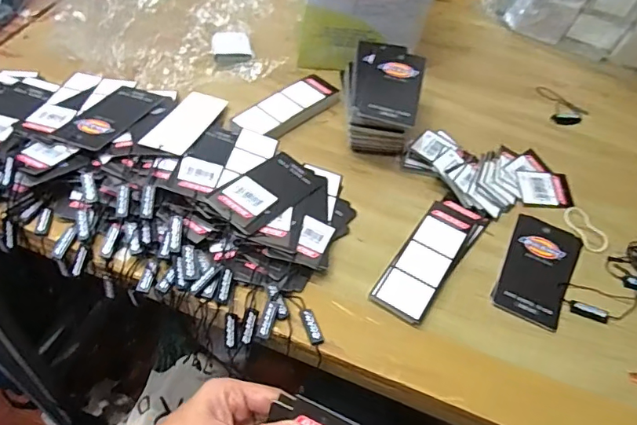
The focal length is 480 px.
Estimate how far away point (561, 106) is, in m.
0.51
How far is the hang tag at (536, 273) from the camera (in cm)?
39.2
